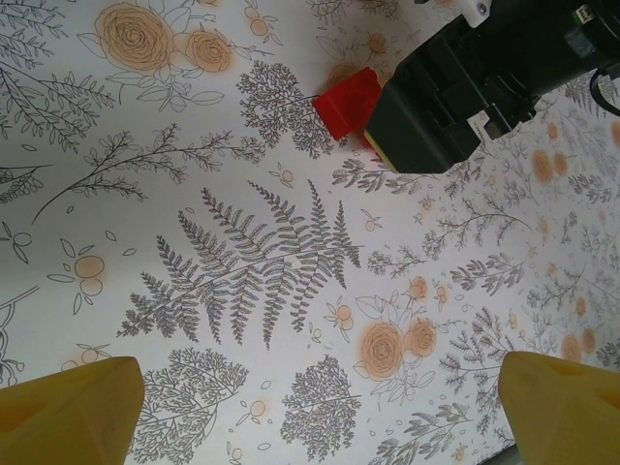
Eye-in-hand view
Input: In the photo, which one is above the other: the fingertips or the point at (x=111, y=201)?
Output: The point at (x=111, y=201) appears above the fingertips in the photo.
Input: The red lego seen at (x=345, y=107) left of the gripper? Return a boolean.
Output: false
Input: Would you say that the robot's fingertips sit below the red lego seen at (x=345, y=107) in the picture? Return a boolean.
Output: True.
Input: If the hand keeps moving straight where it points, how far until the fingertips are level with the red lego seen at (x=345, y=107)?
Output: It's 204 millimetres.
